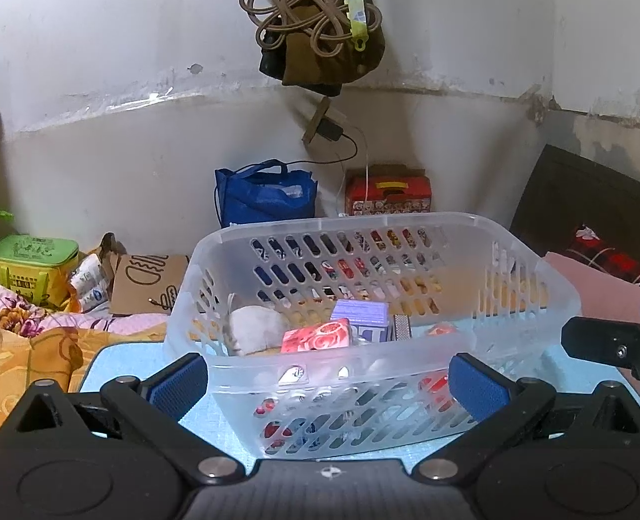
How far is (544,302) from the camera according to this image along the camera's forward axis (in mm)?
257

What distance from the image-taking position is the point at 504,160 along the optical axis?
1.19 meters

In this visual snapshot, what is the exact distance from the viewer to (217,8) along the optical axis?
2.602 feet

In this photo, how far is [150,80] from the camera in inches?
32.99

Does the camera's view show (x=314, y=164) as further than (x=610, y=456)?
Yes

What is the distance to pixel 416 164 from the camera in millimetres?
1135

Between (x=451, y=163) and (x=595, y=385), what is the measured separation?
0.98 meters

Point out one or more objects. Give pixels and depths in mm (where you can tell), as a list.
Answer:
- red rose-print packet [317, 336]: 279 mm
- green box [35, 262]: 809 mm
- red box [388, 192]: 1102 mm
- blue bag [267, 192]: 931 mm
- light blue mat [127, 357]: 366 mm
- clear plastic basket [518, 267]

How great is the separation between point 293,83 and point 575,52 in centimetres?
101.1

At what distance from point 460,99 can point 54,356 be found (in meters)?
1.32

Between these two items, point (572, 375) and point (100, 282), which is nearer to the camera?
point (572, 375)

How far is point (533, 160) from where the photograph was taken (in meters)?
1.21

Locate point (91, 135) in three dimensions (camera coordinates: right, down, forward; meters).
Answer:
(-0.631, -0.346, 0.851)

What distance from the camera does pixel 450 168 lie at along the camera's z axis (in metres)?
1.16

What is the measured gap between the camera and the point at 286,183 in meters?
0.98

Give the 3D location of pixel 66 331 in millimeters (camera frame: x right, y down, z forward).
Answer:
(-596, 163, 720)

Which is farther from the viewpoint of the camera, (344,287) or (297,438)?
(344,287)

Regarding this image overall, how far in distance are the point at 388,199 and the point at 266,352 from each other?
895 millimetres
